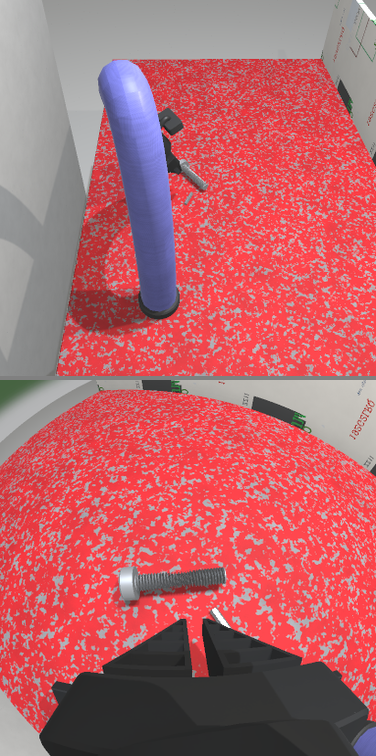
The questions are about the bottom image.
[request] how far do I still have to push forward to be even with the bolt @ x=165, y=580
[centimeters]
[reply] 7.8 cm
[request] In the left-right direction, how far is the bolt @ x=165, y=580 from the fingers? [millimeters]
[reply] left 26 mm
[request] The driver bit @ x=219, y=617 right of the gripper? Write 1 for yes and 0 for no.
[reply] 1
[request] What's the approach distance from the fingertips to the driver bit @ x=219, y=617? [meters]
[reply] 0.073 m
